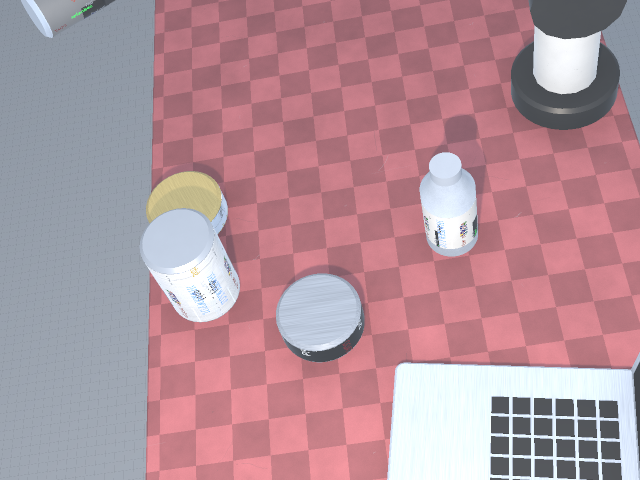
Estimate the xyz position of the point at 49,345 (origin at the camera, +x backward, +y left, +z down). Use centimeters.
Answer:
(-171.9, 49.7, 19.4)

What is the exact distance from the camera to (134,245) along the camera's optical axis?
5.919ft

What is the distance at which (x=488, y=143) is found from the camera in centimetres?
102.5

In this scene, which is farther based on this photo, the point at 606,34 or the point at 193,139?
the point at 606,34

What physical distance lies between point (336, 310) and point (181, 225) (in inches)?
6.73

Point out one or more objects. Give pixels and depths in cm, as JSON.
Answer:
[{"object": "bottle", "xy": [449, 206], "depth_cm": 88.5}]

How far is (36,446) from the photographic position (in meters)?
1.617

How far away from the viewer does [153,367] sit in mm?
952

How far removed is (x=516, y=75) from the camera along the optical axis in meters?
1.023

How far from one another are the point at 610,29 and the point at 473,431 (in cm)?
127.3

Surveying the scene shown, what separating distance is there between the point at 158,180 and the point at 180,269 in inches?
9.00

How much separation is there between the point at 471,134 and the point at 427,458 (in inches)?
14.76

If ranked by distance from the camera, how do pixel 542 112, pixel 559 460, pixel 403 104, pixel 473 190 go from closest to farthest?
pixel 559 460
pixel 473 190
pixel 542 112
pixel 403 104

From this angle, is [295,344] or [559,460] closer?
[559,460]

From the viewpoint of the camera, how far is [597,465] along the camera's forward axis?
812mm

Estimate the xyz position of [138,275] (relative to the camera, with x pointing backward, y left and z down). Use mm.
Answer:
(-1766, 342, 67)

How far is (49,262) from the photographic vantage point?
5.965 feet

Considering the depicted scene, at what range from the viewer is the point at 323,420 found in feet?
2.921
